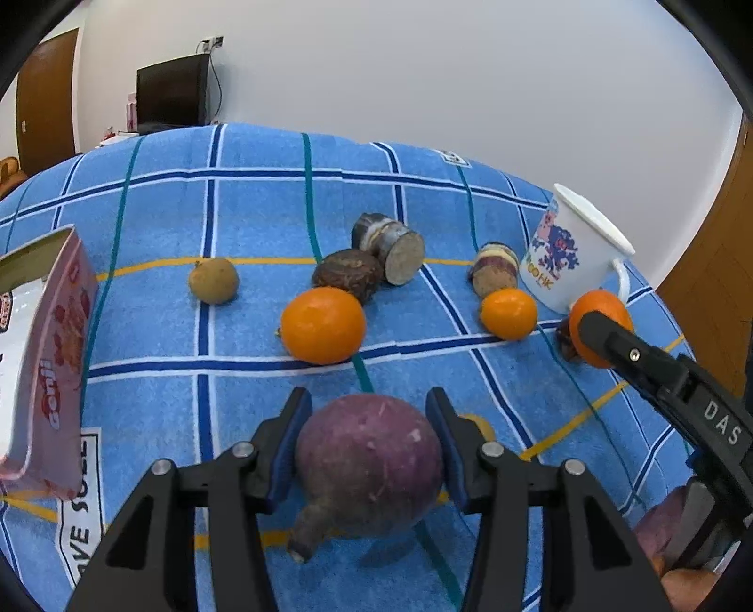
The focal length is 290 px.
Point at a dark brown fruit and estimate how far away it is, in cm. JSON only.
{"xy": [351, 270], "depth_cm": 15.5}
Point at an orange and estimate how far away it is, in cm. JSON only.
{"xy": [323, 326], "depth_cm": 12.4}
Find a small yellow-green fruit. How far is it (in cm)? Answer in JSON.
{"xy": [212, 281], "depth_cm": 13.5}
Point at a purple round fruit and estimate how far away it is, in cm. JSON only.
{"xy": [367, 453], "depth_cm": 7.3}
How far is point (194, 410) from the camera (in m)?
0.103
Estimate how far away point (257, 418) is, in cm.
11.0
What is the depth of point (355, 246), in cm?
18.0
